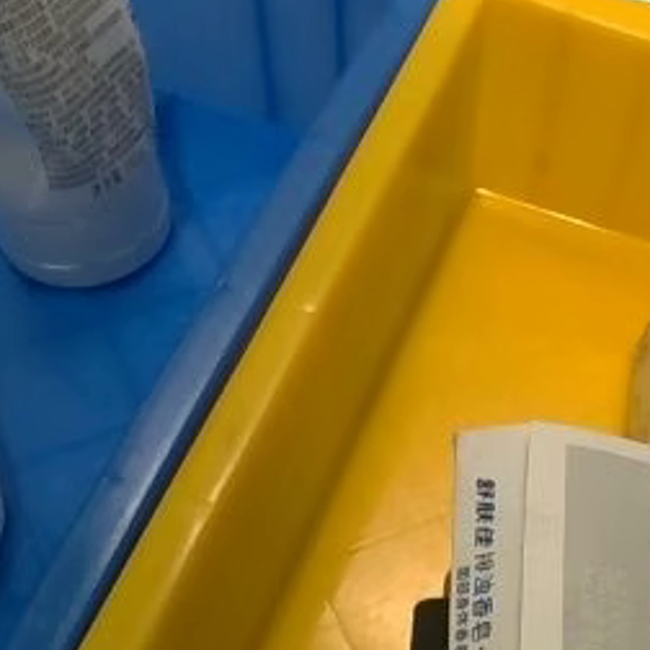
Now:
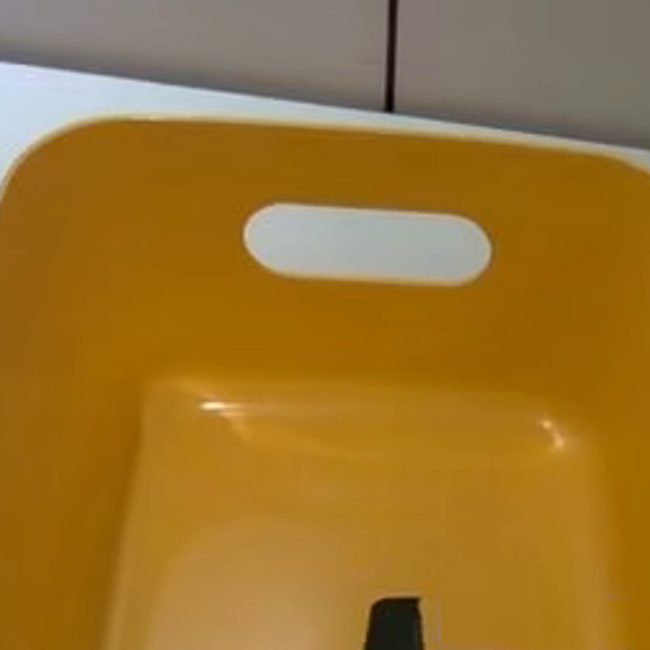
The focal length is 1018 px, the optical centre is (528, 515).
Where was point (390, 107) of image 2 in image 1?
out of view
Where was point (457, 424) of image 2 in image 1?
out of view
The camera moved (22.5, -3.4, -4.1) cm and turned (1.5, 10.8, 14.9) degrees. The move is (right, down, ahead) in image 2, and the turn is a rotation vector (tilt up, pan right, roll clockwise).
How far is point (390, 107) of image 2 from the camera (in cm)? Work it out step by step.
In image 1: out of view, so can't triangulate
Estimated depth ~ 49.4 cm
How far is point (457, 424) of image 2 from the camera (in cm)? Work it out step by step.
In image 1: out of view, so can't triangulate
Estimated depth ~ 39.8 cm
